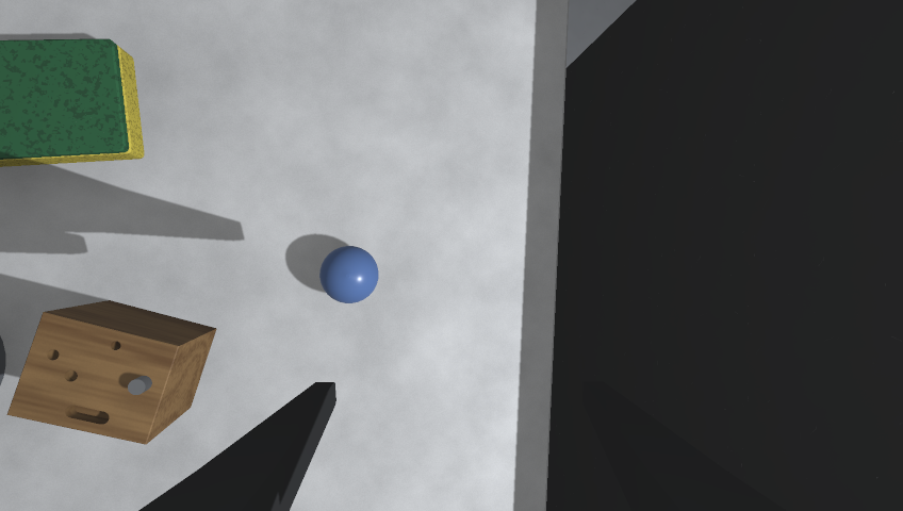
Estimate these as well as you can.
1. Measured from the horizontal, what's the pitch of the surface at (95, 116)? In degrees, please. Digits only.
0
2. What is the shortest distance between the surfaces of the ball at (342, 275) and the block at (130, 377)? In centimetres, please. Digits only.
8
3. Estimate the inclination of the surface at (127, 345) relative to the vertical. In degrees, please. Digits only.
90
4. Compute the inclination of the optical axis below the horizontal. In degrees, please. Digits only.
80
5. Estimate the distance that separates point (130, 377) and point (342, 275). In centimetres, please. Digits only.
13
